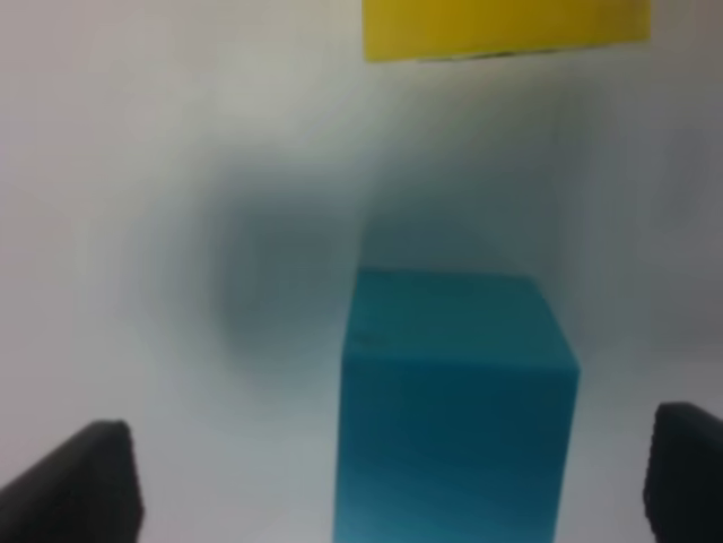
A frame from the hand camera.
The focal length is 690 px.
Is the blue cube at (452, 396) positioned to the left or right of the gripper in this frame?
=> Right
If the end effector should aim straight at the yellow cube at (506, 24), what in-plane move is needed?
=> Right by 19 mm and up by 68 mm
by how far is the blue cube at (452, 396) above or below the gripper axis in the wrist cam image
=> Up by 10 mm
How much does the wrist need to advance for the fingertips to be even with the yellow cube at (506, 24)?
=> 8 mm
